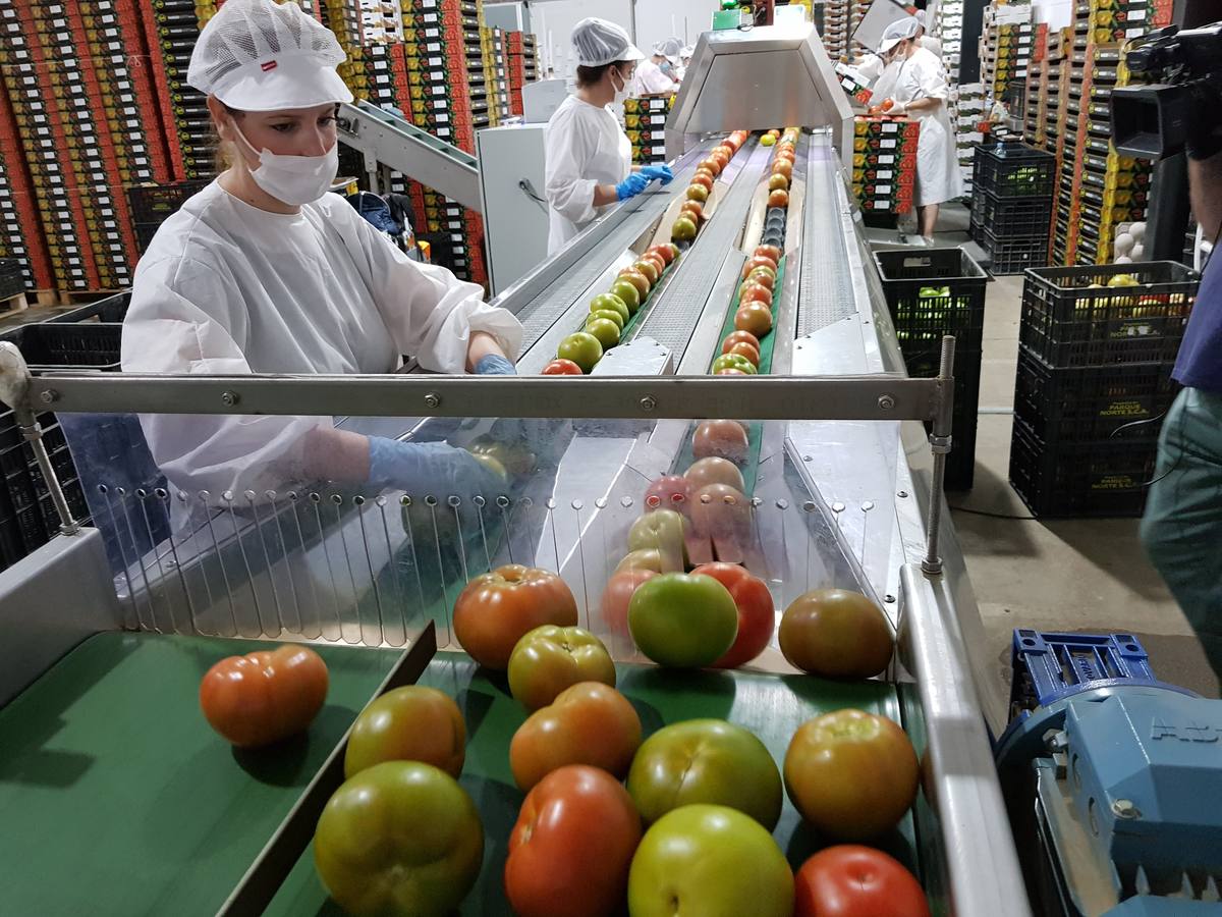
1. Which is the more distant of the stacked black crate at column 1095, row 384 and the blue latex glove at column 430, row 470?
stacked black crate
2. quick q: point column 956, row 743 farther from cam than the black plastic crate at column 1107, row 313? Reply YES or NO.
NO
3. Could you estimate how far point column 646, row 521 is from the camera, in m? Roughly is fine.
1.6
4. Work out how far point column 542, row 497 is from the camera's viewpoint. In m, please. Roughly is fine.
1.7
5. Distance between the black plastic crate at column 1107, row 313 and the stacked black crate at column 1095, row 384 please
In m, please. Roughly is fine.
0.2
